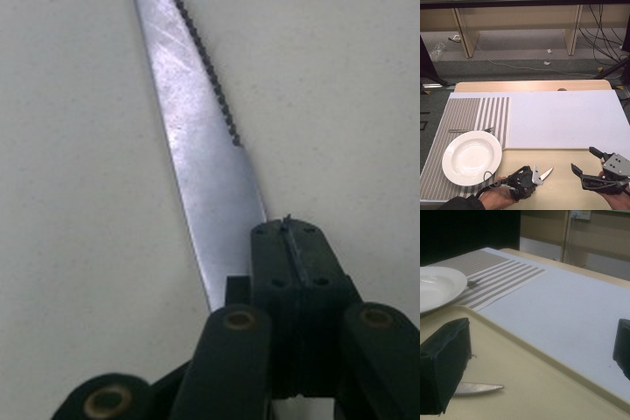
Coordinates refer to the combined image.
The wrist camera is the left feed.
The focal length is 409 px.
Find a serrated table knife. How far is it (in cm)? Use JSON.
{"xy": [203, 158], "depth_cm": 10.8}
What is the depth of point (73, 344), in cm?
11.4
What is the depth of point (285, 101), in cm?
12.0
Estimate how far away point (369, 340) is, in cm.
6.4
